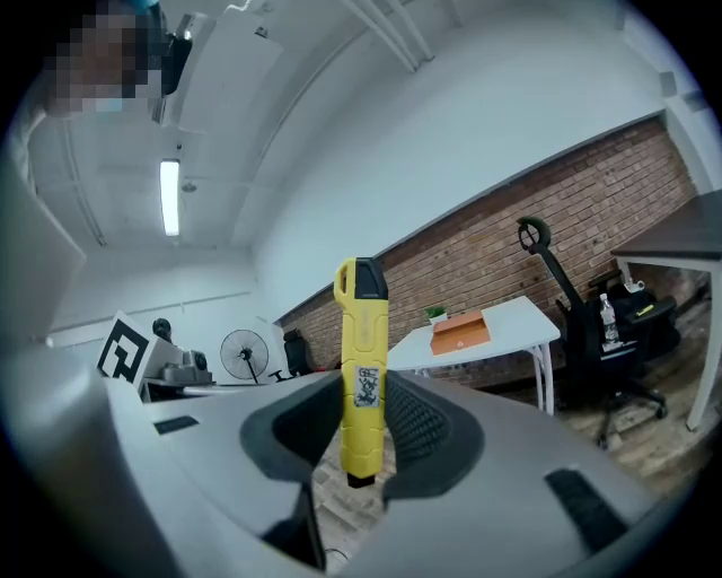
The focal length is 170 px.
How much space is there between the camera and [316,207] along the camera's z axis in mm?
1838

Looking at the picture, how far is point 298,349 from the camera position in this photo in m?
2.498

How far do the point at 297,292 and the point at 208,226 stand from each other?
7.032ft

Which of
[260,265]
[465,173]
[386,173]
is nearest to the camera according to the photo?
[465,173]

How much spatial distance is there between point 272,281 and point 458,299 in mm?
2789

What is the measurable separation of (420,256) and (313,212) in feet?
4.434

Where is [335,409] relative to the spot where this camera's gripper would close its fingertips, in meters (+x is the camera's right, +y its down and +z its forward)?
(-0.010, 0.024, -0.012)

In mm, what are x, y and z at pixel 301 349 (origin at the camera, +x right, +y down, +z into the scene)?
(-927, 943, 2470)

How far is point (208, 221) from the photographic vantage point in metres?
2.222

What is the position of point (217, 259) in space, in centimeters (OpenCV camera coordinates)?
(-290.0, -58.7, 279.7)

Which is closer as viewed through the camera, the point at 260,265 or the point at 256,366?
the point at 256,366

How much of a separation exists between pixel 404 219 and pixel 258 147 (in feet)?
6.746

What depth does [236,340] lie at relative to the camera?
233.0cm

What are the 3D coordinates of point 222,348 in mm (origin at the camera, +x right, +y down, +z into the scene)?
(-2120, 914, 2101)

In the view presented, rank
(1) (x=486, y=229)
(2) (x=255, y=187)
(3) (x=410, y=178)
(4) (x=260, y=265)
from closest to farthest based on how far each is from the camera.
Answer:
(1) (x=486, y=229)
(3) (x=410, y=178)
(2) (x=255, y=187)
(4) (x=260, y=265)

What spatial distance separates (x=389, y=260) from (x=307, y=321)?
5.392 feet

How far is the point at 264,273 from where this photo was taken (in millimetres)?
2968

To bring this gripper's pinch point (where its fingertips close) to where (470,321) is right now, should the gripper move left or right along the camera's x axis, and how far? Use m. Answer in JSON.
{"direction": "right", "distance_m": 0.506}

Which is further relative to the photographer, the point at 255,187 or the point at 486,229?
the point at 255,187

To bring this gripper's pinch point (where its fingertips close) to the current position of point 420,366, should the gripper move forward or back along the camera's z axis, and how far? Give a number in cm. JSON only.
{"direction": "forward", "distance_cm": 53.9}

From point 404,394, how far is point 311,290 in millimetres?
2091

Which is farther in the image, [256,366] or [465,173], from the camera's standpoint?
[256,366]

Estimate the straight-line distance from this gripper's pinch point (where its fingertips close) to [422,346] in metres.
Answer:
0.861

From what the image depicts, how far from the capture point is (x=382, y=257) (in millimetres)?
1560

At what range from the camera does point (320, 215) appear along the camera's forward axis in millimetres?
1802

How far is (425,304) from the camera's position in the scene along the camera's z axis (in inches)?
53.54

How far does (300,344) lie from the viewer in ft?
8.204
